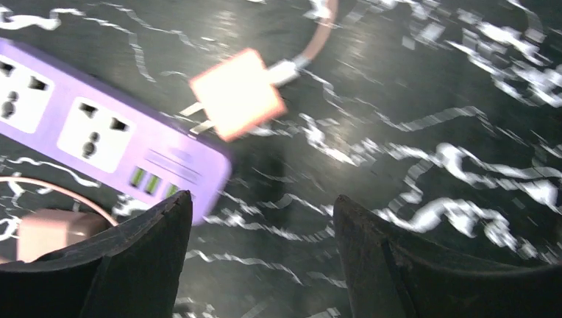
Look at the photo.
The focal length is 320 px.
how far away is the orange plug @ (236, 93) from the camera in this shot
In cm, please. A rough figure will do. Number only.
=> 19
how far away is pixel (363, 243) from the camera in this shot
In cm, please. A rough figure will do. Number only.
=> 10
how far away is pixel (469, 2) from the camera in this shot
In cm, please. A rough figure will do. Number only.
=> 21
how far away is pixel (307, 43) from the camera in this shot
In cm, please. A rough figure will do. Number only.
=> 21
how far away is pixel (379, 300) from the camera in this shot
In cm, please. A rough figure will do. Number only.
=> 9
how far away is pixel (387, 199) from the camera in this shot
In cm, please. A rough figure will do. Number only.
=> 23
